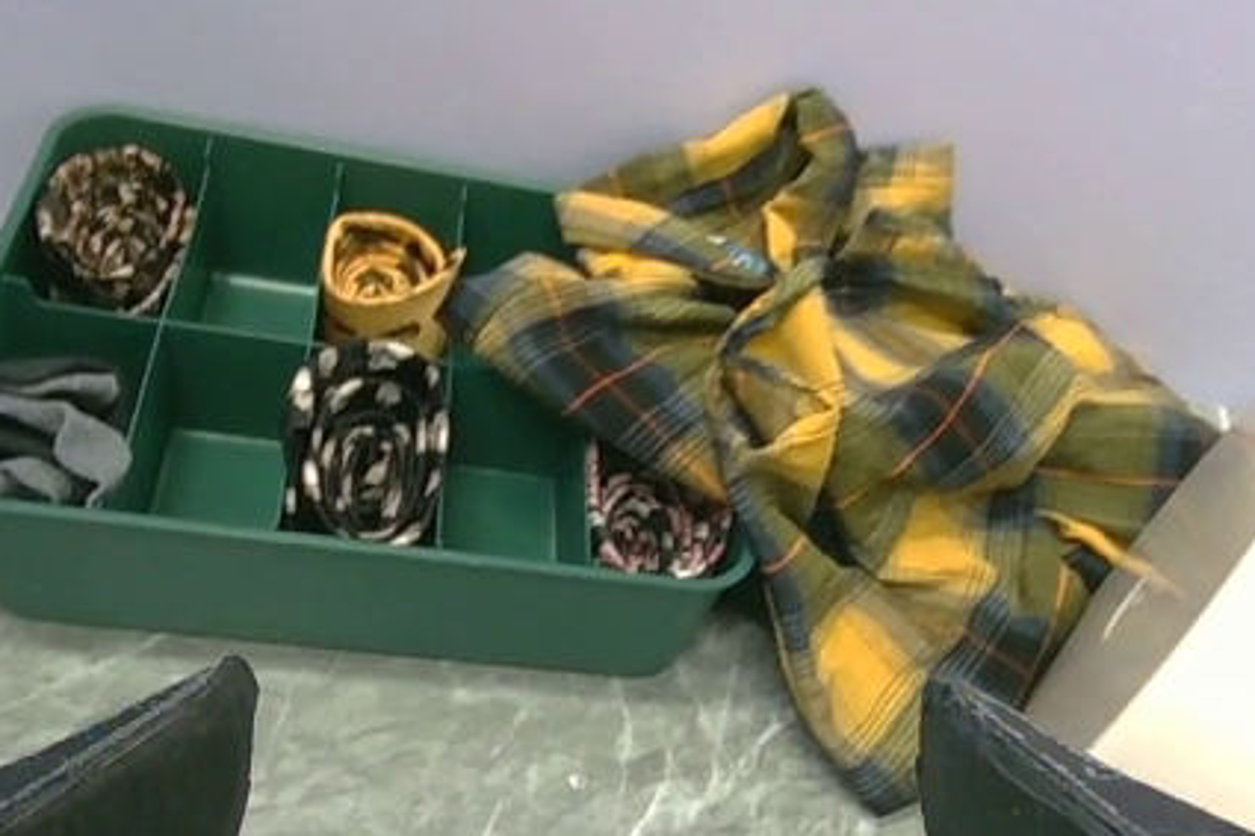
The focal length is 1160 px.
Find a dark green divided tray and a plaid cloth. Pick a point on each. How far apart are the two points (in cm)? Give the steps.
Dark green divided tray: pixel (181, 553), depth ~ 41.1 cm
Plaid cloth: pixel (937, 453), depth ~ 49.0 cm
Difference in the image plane ~ 29.3 cm
Depth difference = 49.0 - 41.1 = 7.9 cm
Total distance = sqrt(difference in the image plane**2 + depth difference**2) = sqrt(29.3**2 + 7.9**2) = 30.3 cm
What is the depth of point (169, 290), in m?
0.497
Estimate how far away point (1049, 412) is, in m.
0.507
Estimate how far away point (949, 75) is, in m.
0.548
